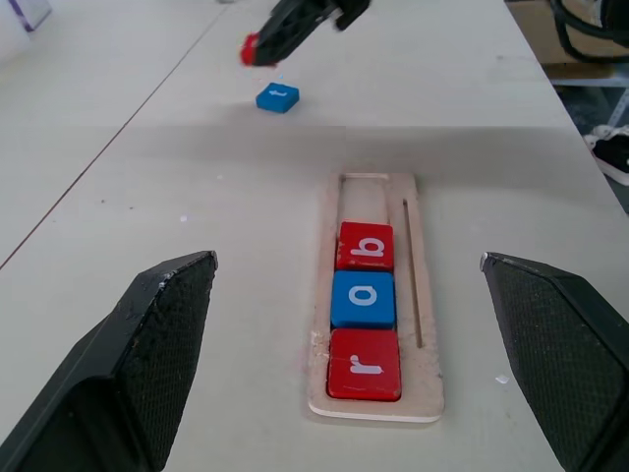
how wide the blue block at <278, 97> is?
3.6 cm
What's the z-distance of the red block at <365, 365> from the camera?
17.2 cm
What's the straight distance from the wooden tray at <426, 325> over to the red block at <365, 365>?
3.9 cm
